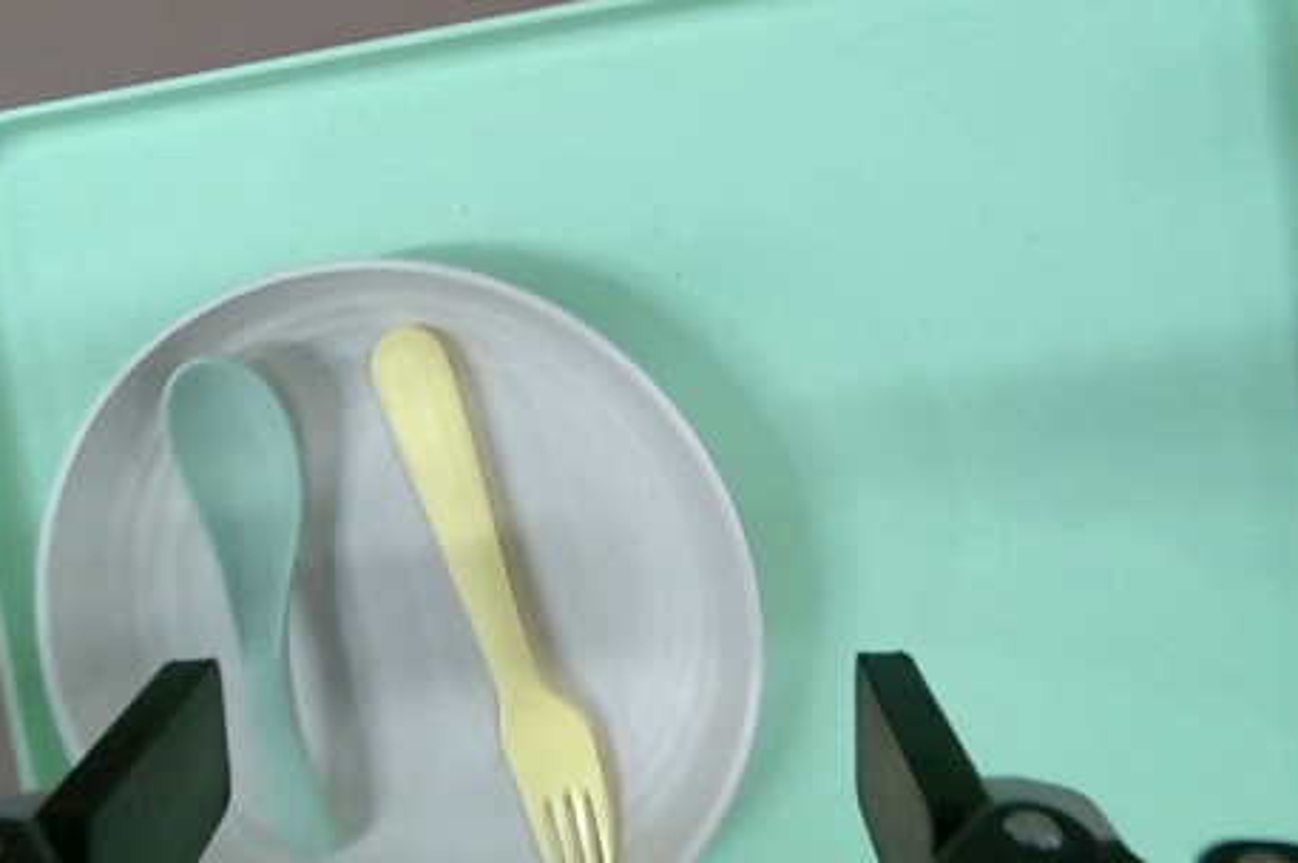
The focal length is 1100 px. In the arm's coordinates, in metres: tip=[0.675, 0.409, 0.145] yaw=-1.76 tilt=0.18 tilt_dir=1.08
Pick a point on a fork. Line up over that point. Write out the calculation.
Fork: at (481, 572)
Where the gripper would land: (653, 466)
Error right in the picture ≈ -0.046 m
Error up in the picture ≈ -0.029 m
Picture right, in the arm's axes = (cos(yaw), sin(yaw)) = (cos(-1.76), sin(-1.76)) = (-0.188, -0.982)
Picture up, in the arm's axes = (-sin(yaw), cos(yaw)) = (0.982, -0.188)
Move = error right · picture right + error up · picture up = -0.046 · (-0.188, -0.982) + (-0.029) · (0.982, -0.188) = (-0.020, 0.051) m
Goal = tip + move = (0.675, 0.409) + (-0.020, 0.051) = (0.655, 0.460) m
Length of the move = √((-0.020)² + 0.051²) = 0.055 m
Already lined up (within 0.02 m)? 0.055 ≥ 0.02, so no
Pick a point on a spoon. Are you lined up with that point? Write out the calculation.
Spoon: at (254, 560)
Where the gripper would land: (653, 466)
Error right in the picture ≈ -0.106 m
Error up in the picture ≈ -0.024 m
Picture right, in the arm's axes = (cos(yaw), sin(yaw)) = (cos(-1.76), sin(-1.76)) = (-0.188, -0.982)
Picture up, in the arm's axes = (-sin(yaw), cos(yaw)) = (0.982, -0.188)
Move = error right · picture right + error up · picture up = -0.106 · (-0.188, -0.982) + (-0.024) · (0.982, -0.188) = (-0.004, 0.109) m
Goal = tip + move = (0.675, 0.409) + (-0.004, 0.109) = (0.671, 0.518) m
Length of the move = √((-0.004)² + 0.109²) = 0.109 m
Lined up (within 0.02 m)? 0.109 ≥ 0.02, so no
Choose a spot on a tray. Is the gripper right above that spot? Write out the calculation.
Tray: at (978, 302)
Where the gripper would land: (653, 466)
Error right in the picture ≈ 0.085 m
Error up in the picture ≈ 0.044 m
Picture right, in the arm's axes = (cos(yaw), sin(yaw)) = (cos(-1.76), sin(-1.76)) = (-0.188, -0.982)
Picture up, in the arm's axes = (-sin(yaw), cos(yaw)) = (0.982, -0.188)
Move = error right · picture right + error up · picture up = 0.085 · (-0.188, -0.982) + 0.044 · (0.982, -0.188) = (0.027, -0.092) m
Goal = tip + move = (0.675, 0.409) + (0.027, -0.092) = (0.702, 0.317) m
Length of the move = √(0.027² + (-0.092)²) = 0.096 m
Lined up (within 0.02 m)? 0.096 ≥ 0.02, so no
